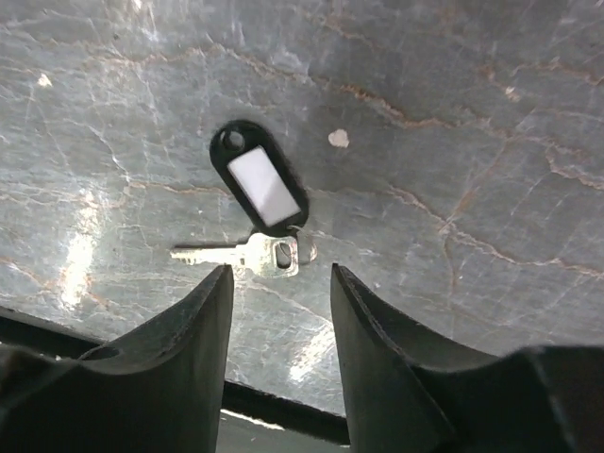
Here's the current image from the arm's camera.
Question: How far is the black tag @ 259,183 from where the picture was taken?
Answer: 14.7 cm

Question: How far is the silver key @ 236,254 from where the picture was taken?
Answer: 16.8 cm

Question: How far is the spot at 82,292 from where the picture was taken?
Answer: 18.5 cm

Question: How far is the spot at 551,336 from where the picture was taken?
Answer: 19.5 cm

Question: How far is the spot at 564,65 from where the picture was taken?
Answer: 12.4 cm

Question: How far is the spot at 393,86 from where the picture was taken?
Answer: 12.8 cm

